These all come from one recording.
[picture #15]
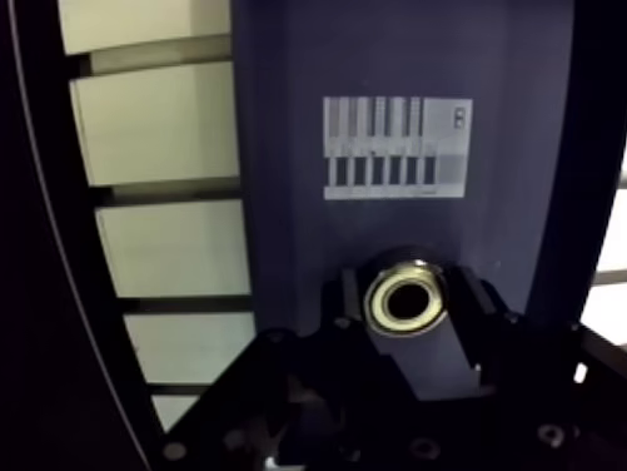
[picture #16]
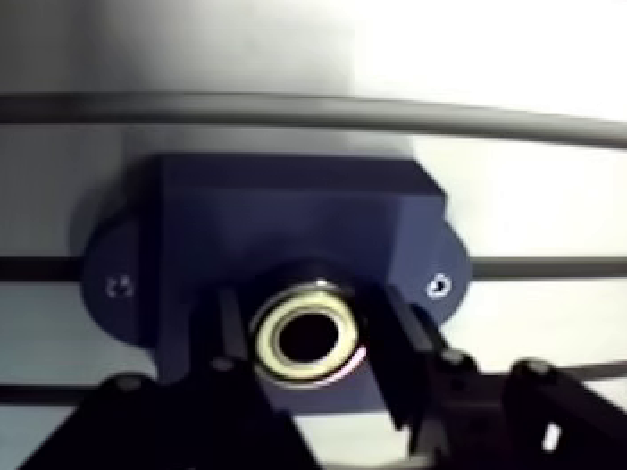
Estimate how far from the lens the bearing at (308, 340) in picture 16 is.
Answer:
18.1 cm
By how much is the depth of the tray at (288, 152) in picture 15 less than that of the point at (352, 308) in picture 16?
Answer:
2.4 cm
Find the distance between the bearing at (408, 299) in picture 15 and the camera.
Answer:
17.9 cm
